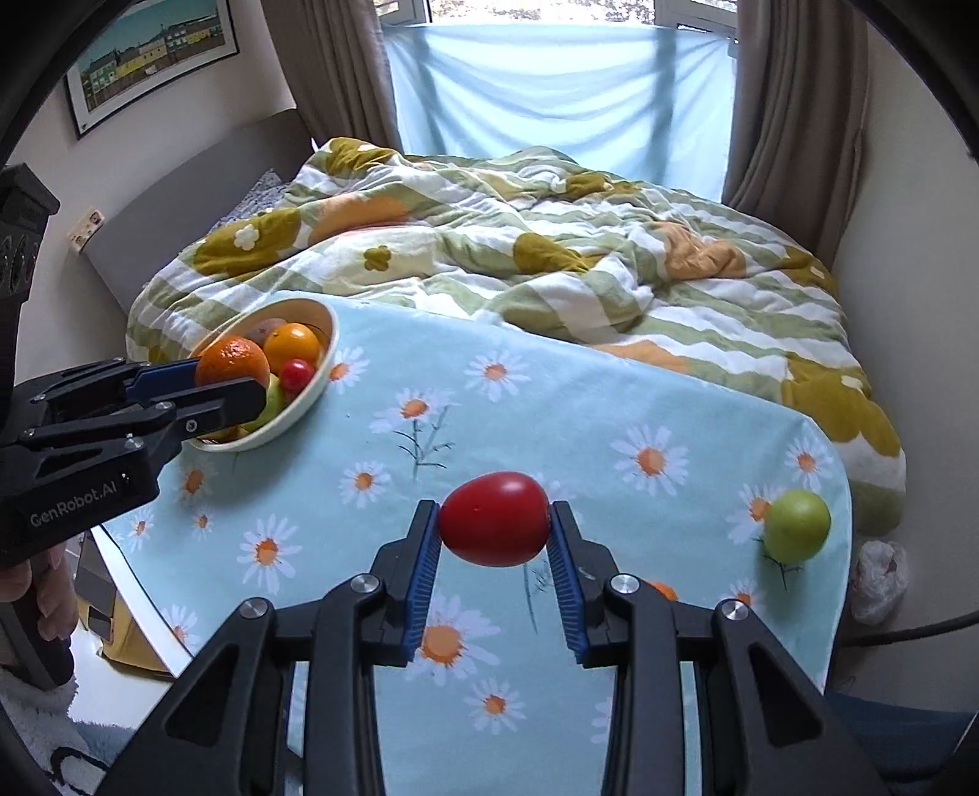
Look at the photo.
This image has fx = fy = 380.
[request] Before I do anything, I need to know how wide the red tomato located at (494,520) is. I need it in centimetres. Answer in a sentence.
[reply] The real width of the red tomato located at (494,520) is roughly 3.4 cm.
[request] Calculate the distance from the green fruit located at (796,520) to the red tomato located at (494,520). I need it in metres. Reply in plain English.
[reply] Straight-line distance, the green fruit located at (796,520) to the red tomato located at (494,520): 0.210 m.
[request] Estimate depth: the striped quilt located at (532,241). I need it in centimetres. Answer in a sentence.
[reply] The camera sees the striped quilt located at (532,241) at a depth of 67.4 cm.
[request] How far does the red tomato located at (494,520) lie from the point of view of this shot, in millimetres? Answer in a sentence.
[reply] In camera coordinates, the red tomato located at (494,520) has a depth of 105 mm.
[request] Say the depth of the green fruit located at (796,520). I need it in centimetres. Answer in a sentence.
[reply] The green fruit located at (796,520) sits 17.4 cm from the camera.
